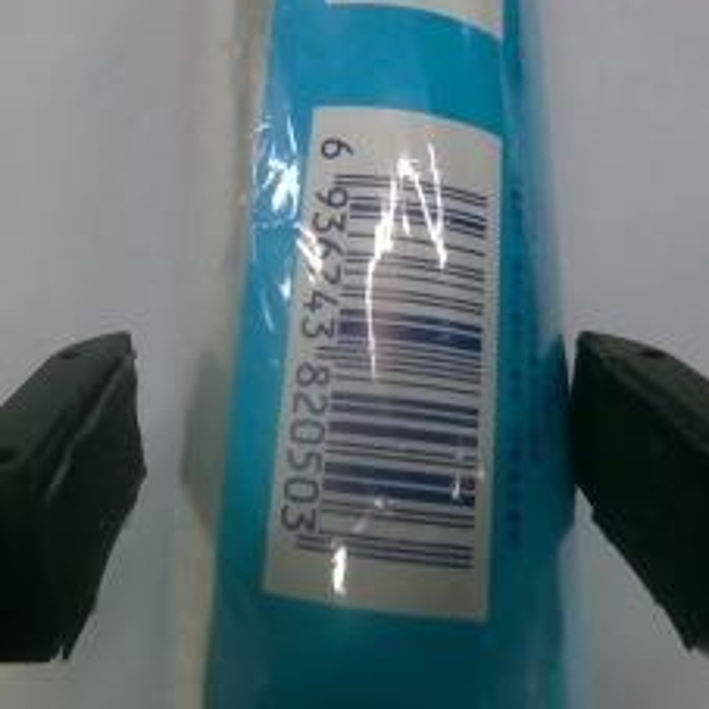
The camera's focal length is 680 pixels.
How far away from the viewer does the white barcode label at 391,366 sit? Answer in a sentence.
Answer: The white barcode label at 391,366 lies at roughly 7.6 cm from the camera.
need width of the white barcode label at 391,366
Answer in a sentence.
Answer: The white barcode label at 391,366 is roughly 2.4 cm across.
